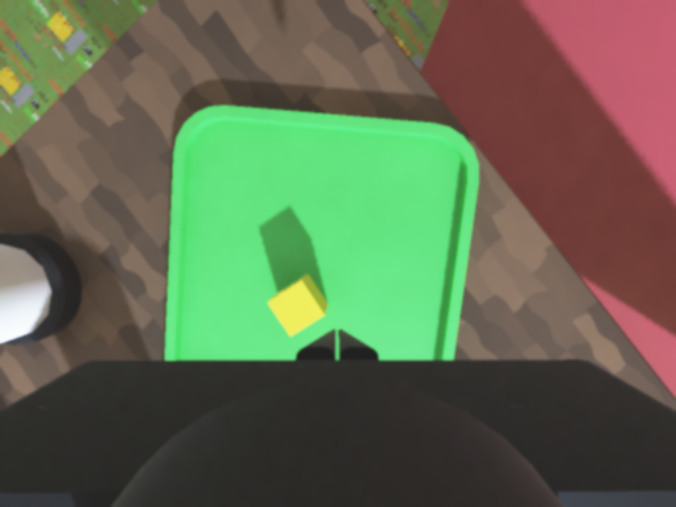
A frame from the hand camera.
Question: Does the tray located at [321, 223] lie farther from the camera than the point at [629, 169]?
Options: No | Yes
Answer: No

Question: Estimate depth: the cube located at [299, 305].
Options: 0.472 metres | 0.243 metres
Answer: 0.243 metres

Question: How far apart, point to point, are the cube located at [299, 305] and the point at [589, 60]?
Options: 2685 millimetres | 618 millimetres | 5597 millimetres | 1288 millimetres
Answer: 618 millimetres

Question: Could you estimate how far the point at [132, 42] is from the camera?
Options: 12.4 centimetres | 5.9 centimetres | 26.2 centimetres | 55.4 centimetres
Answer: 26.2 centimetres

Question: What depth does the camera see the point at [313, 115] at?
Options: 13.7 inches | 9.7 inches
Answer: 9.7 inches

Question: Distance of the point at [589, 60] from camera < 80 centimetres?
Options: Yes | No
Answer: Yes

